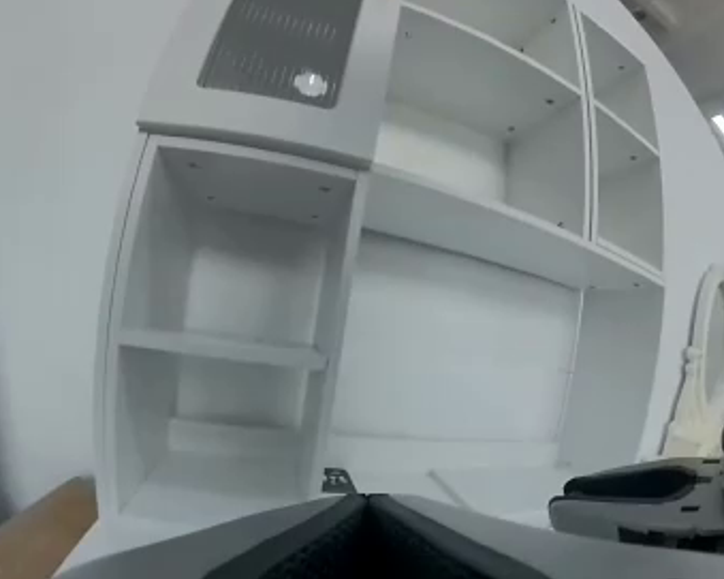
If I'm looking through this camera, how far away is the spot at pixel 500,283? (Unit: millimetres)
727 millimetres, roughly.
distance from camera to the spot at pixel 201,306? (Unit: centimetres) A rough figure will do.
Depth: 58 centimetres.
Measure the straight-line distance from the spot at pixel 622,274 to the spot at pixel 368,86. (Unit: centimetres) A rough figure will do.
~60 centimetres
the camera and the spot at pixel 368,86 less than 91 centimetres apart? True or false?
true
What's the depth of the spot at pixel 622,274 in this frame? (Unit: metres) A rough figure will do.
Its depth is about 0.57 metres.
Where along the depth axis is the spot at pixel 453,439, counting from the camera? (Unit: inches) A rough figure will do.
26 inches or so.
